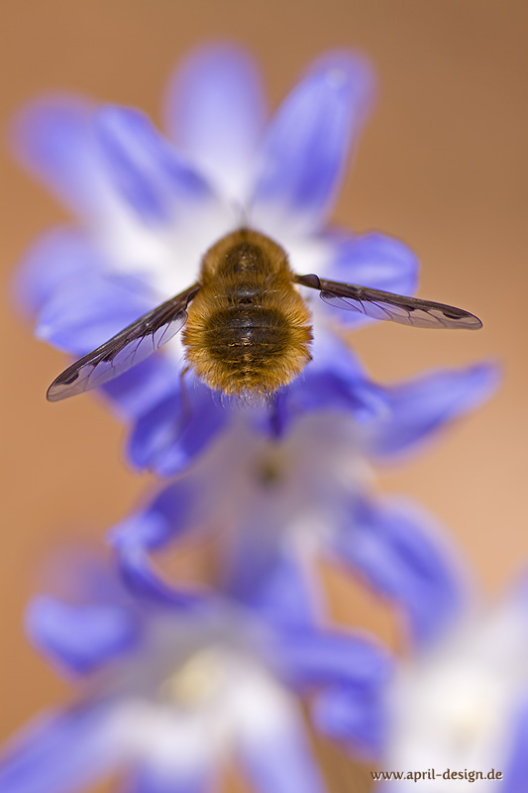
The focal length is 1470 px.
Along the camera's viewing axis, the bee fly is 7.5 centimetres out.
Along the camera's viewing axis, the blue flower located at [189, 214] is 9.4 centimetres out.
Along the camera's viewing axis, the spot at [195, 228] is 9.5 centimetres out.
Along the camera's viewing axis, the spot at [307, 98] is 8.7 centimetres out.
